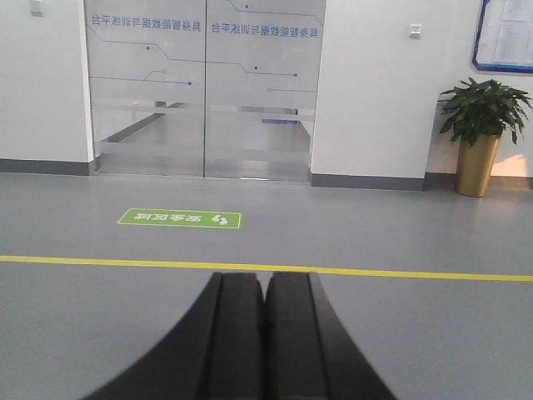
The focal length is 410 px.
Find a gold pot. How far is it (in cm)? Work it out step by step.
Location: (477, 164)
Edges: (472, 196), (480, 135)
Apparent size = sqrt((480 - 472)^2 + (196 - 135)^2) = 62 px
Real size ≈ 51.0 cm
Depth = focal length * real size / apparent size = 410 * 51.0 / 62 = 337.3 cm
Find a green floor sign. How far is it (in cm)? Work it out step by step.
Location: (180, 219)
Edges: (122, 216), (241, 220)
Apparent size = sqrt((241 - 122)^2 + (220 - 216)^2) = 119 px
Real size ≈ 75.6 cm
Depth = focal length * real size / apparent size = 410 * 75.6 / 119 = 260.5 cm
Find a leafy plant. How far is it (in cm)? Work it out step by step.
Location: (482, 108)
Edges: (455, 189), (495, 80)
Apparent size = sqrt((495 - 455)^2 + (189 - 80)^2) = 116 px
Real size ≈ 92.4 cm
Depth = focal length * real size / apparent size = 410 * 92.4 / 116 = 326.6 cm
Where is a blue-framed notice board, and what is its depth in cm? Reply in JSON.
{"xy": [505, 34], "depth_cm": 333.9}
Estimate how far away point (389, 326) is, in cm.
165.3
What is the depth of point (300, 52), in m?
3.189
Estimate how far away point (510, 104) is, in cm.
304.9
